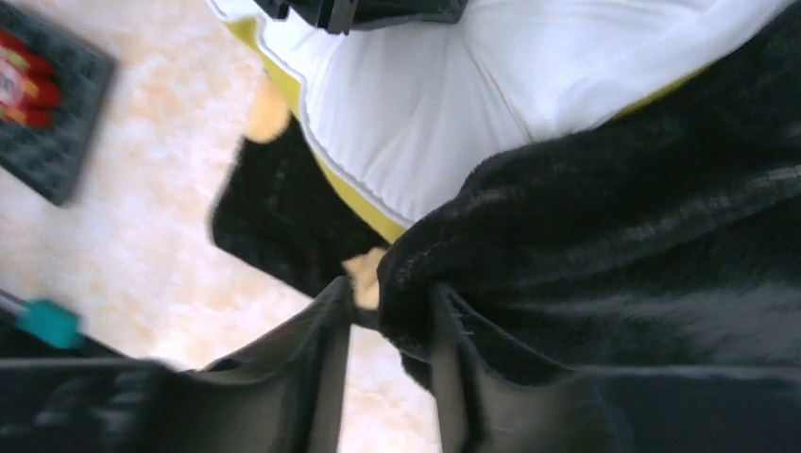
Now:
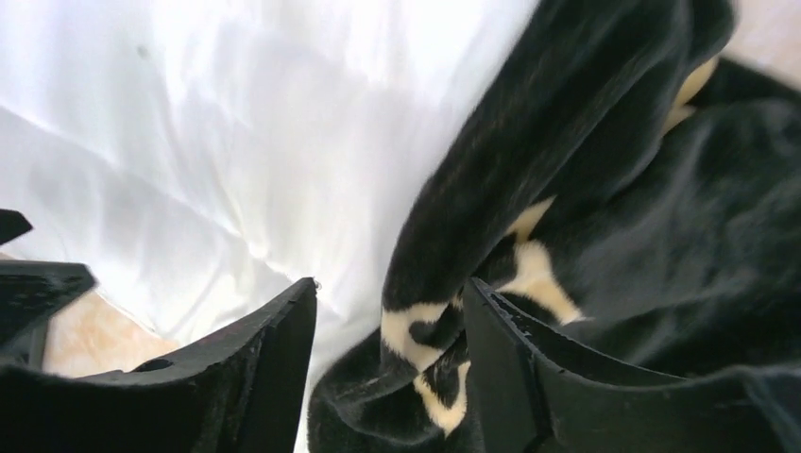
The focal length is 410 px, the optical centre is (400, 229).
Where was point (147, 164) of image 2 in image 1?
out of view
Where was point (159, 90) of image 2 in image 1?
out of view
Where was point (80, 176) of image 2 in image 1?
out of view
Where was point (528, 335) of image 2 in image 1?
on the gripper
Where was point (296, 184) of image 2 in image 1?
out of view
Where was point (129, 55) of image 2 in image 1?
out of view
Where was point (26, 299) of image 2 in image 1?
moved
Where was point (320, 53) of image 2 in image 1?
out of view
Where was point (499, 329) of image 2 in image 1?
on the gripper
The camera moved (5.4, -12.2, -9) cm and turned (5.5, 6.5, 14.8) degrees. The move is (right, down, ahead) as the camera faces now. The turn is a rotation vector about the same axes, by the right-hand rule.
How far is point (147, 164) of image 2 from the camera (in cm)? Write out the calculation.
Match in image 1: out of view, so can't triangulate
Estimated depth ≈ 27.4 cm
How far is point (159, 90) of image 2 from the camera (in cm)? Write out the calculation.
Match in image 1: out of view, so can't triangulate
Estimated depth ≈ 27.2 cm
